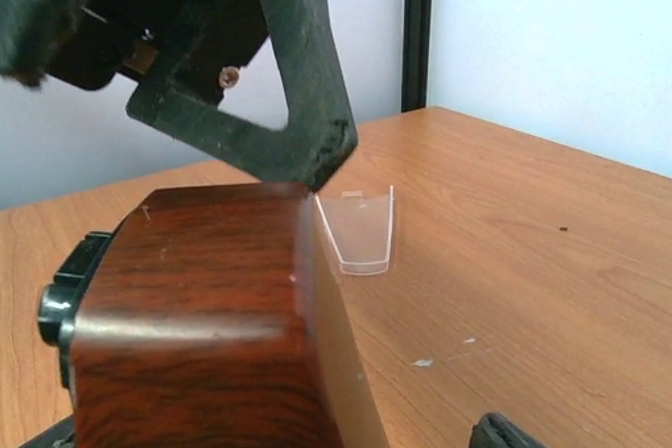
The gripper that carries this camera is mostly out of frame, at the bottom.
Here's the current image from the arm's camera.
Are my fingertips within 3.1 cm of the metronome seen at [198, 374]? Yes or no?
No
